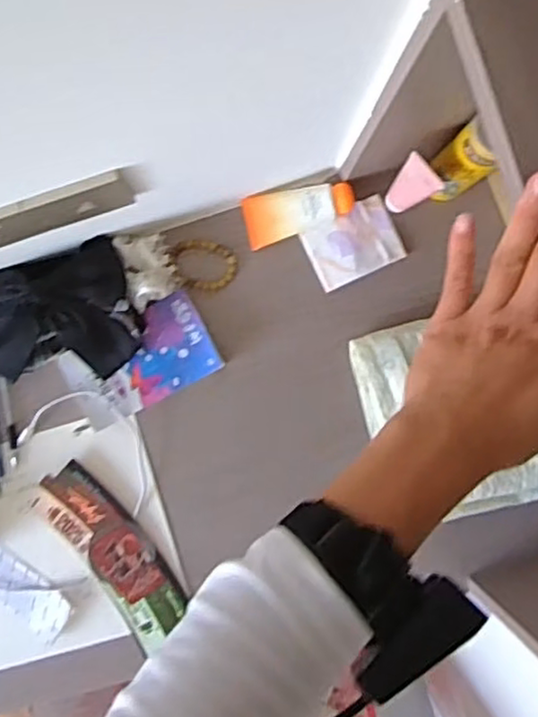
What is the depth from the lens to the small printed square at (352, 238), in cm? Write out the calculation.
Edges: (311, 264), (394, 224)
Physical size across the view ≈ 10.3 cm
Apparent size = sqrt((394 - 311)^2 + (264 - 224)^2) = 92 px
Focal length ≈ 670 px
Depth = focal length * physical size / apparent size = 670 * 10.3 / 92 = 75.0 cm
